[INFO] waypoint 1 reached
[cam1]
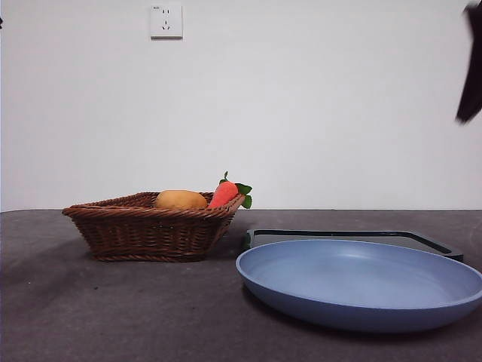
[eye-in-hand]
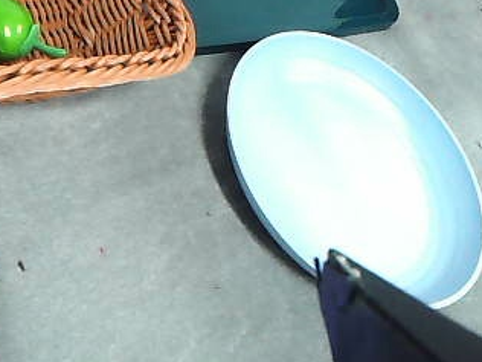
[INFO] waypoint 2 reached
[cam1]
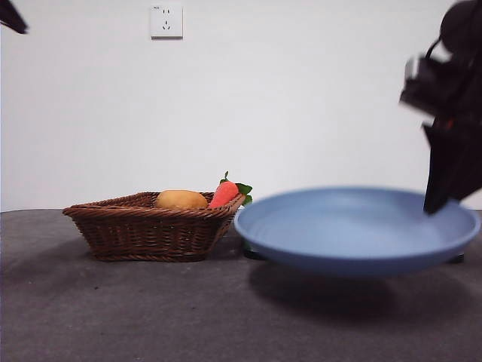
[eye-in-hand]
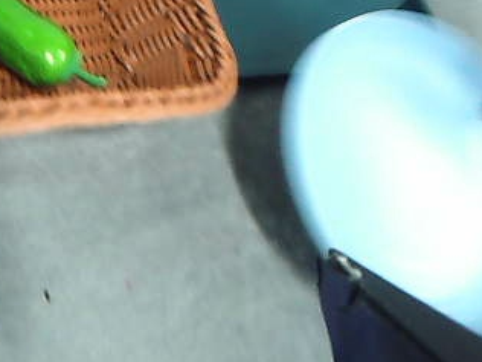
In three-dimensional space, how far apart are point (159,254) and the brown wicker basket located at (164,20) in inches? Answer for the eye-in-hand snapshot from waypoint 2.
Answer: 5.1 inches
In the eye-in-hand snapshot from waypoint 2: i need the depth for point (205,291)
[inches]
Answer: 14.7 inches
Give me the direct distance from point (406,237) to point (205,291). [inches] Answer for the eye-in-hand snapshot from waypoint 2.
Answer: 5.3 inches
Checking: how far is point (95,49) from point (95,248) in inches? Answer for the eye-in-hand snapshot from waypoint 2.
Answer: 4.6 inches
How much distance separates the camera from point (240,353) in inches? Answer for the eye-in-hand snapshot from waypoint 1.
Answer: 14.3 inches
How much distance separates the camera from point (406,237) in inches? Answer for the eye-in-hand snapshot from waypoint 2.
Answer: 17.2 inches
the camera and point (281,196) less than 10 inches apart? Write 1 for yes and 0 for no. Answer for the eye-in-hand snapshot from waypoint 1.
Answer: 0
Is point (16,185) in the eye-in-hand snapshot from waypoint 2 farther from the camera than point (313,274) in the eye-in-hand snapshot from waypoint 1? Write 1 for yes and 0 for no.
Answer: 0
